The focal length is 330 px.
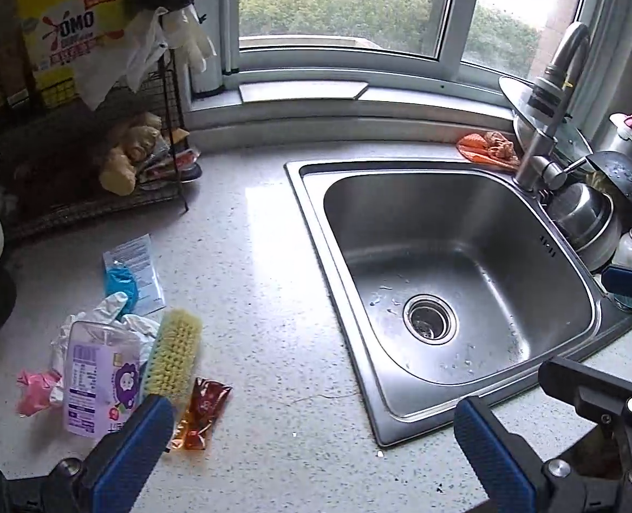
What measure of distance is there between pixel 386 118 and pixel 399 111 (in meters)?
0.029

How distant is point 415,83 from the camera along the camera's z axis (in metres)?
0.571

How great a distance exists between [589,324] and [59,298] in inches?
27.52

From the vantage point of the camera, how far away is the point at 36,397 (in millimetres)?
186

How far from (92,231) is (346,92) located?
439mm

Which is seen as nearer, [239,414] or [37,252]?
[239,414]

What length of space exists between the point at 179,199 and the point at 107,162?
0.390 feet

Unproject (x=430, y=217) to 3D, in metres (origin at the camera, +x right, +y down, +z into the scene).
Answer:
(0.215, -0.076, 0.594)

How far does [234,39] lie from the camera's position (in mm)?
440

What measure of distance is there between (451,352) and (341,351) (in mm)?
308

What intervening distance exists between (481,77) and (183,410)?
839 mm

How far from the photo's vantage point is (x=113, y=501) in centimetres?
5.5

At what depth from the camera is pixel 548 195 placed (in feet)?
1.766

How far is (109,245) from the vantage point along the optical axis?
0.356 m

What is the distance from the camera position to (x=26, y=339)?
259 mm

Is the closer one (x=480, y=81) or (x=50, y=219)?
(x=50, y=219)

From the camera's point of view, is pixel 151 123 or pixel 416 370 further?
pixel 416 370

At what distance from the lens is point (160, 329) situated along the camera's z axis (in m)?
0.264

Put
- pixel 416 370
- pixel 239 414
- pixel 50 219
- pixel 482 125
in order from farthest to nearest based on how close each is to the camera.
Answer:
pixel 482 125 → pixel 416 370 → pixel 50 219 → pixel 239 414

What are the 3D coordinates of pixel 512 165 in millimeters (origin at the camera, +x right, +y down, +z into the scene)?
(379, -188, 547)

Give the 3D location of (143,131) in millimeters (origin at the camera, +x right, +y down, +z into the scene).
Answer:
(-215, -164, 357)

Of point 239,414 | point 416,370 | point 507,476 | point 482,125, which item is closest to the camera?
point 507,476

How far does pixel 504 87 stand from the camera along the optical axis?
0.561 m
